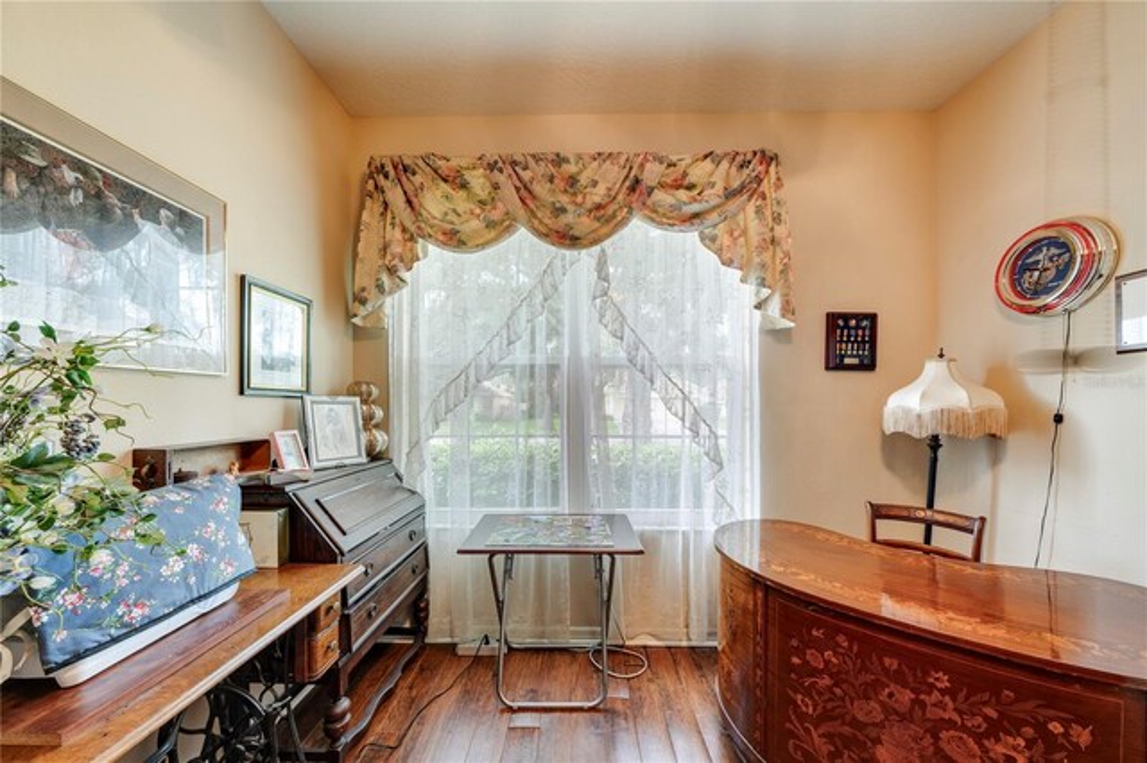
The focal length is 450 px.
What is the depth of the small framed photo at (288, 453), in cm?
180.8
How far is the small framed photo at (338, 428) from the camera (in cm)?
201.8
